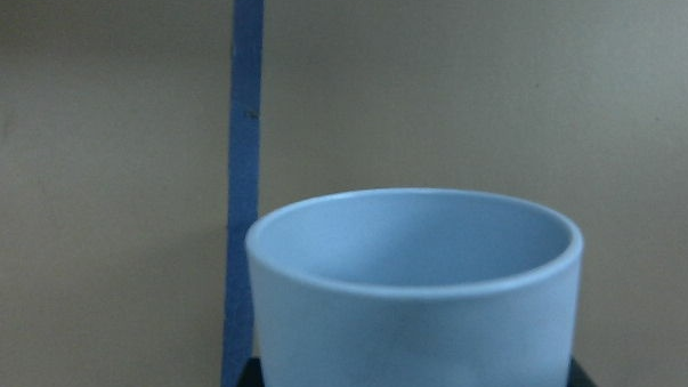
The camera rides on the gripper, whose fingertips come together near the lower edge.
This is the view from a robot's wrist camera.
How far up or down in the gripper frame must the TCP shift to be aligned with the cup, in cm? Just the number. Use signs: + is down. -3.4
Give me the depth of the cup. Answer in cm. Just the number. 12.0
